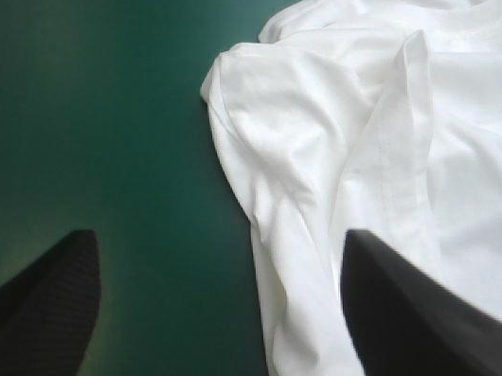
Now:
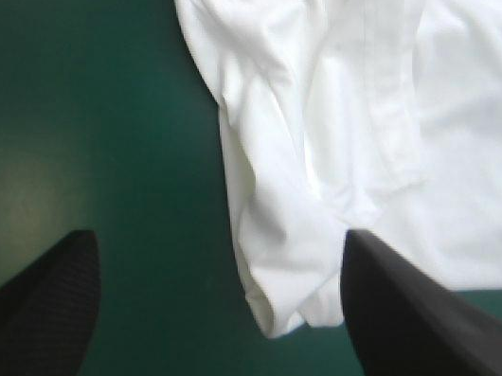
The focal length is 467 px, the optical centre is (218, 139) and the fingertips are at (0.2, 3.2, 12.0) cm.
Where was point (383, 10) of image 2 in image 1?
[395, 139]
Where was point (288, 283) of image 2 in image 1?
out of view
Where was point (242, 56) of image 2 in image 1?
[271, 178]
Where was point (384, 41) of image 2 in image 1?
[398, 165]
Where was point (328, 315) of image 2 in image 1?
out of view
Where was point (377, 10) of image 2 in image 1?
[390, 139]
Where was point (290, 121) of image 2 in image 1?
[317, 241]
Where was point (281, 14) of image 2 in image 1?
[305, 141]
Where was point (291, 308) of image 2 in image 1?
out of view
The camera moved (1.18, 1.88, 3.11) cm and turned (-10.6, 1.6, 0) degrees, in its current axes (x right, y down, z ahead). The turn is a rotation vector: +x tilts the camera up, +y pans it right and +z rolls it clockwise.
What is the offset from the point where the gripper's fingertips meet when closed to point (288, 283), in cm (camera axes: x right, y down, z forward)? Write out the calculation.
Same point in image 1: out of view, so can't triangulate
Depth ≈ 25.4 cm
Right of the camera = (x - centre x) * depth / focal length = (288 - 218) * 25.4 / 467 = 3.8 cm
Down from the camera = (y - centre y) * depth / focal length = (283 - 139) * 25.4 / 467 = 7.8 cm
From the fingertips = (right, down, depth) - fingertips = (3.8, 7.8, 25.4) - (0.2, 3.2, 12.0) = (3.6, 4.6, 13.4) cm
Between the fingers? no
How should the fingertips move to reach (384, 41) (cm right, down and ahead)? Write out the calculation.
Same point in image 1: (398, 165)
Lens distortion: small
With the camera's turn undone = (398, 165) rotated by (10.6, -1.6, 0) degrees = (384, 78)
Shift in y = 78 - 41 = 37 px
Pixels from centre = 78 - 139 = -61 px
Depth = (focal length * move down - pixels from centre * move ahead) / shift = (467 * 1.88 - (-61) * 3.11) / 37 = (877.96 - (-189.71)) / 37 = 1067.67 / 37 = 28.9 cm
Right of the camera ≈ 10.1 cm
Down from the camera ≈ -6.0 cm
From the fingertips = (right, down, depth) - fingertips = (10.1, -6.0, 28.9) - (0.2, 3.2, 12.0) = (9.9, -9.2, 16.9) cm
Between the fingers? no
